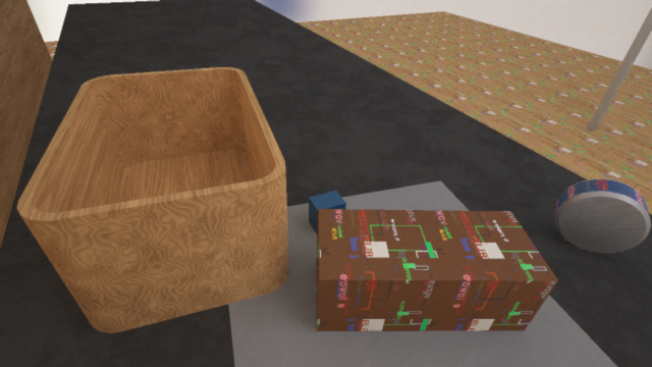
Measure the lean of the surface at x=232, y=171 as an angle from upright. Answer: 90 deg
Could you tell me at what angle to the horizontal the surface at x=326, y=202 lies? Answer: 1 deg
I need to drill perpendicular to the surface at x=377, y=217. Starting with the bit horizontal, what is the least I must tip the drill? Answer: 90 deg
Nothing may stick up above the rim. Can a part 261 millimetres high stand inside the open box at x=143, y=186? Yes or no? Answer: no
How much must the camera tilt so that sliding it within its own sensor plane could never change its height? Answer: 53 deg
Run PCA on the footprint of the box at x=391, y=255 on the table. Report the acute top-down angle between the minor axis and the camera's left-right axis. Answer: 87 deg
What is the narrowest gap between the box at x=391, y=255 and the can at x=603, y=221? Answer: 95 millimetres
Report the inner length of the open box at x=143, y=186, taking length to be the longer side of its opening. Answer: 270 millimetres
